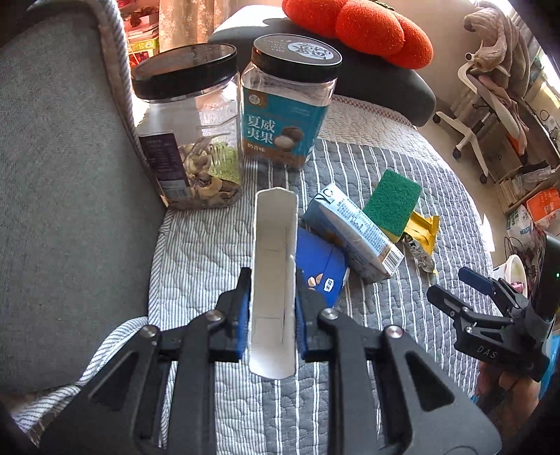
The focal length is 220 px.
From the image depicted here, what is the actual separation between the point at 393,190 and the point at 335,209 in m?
0.107

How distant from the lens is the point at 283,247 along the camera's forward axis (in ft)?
0.358

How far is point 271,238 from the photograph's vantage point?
10.9cm

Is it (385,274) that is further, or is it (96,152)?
(385,274)

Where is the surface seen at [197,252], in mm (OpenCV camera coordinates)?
(-83, 34, 232)

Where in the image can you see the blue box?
[273, 280]

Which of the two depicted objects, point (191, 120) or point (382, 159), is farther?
point (382, 159)

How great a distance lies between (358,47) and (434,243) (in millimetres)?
389

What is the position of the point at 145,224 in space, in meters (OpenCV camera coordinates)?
(-0.123, 0.002, 0.187)

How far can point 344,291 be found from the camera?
0.237 metres

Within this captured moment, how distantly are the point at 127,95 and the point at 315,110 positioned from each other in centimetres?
17.0

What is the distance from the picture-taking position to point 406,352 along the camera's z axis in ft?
0.176

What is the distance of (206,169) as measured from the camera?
20.1 cm

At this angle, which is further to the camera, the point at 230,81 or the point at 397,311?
the point at 397,311

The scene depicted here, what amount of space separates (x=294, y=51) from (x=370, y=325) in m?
0.315

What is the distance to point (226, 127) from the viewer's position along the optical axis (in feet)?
0.562

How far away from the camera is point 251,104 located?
0.676ft

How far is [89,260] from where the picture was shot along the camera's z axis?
99 mm
